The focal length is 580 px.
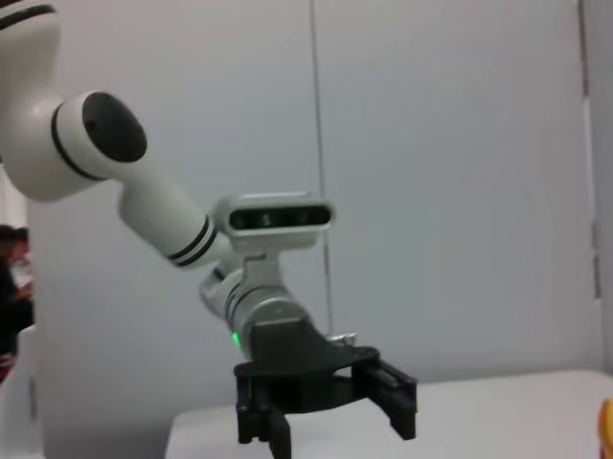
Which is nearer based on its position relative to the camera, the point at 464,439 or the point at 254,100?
the point at 464,439

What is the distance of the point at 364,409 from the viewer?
0.763m

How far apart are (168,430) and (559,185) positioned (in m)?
0.667

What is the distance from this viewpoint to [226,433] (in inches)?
28.26

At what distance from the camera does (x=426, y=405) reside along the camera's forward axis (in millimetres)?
765

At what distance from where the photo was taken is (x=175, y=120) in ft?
2.602

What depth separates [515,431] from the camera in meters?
0.677

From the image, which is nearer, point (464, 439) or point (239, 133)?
point (464, 439)

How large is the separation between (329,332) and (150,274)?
0.861ft

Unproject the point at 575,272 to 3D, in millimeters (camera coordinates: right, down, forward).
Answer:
(392, 62, 875)

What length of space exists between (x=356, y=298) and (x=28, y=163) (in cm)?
51.4

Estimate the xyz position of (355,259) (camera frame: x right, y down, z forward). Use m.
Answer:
(0.061, 0.041, 0.830)

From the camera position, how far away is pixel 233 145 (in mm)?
804

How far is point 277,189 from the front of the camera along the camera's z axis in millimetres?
813

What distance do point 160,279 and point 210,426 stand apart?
0.206m

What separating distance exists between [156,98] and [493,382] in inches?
24.44

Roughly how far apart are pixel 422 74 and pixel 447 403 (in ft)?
1.512

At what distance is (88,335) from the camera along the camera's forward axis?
79.0cm

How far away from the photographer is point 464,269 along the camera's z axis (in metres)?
0.853

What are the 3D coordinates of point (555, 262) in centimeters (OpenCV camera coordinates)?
(36.0, 4.7, 87.1)

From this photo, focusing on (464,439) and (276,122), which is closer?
(464,439)
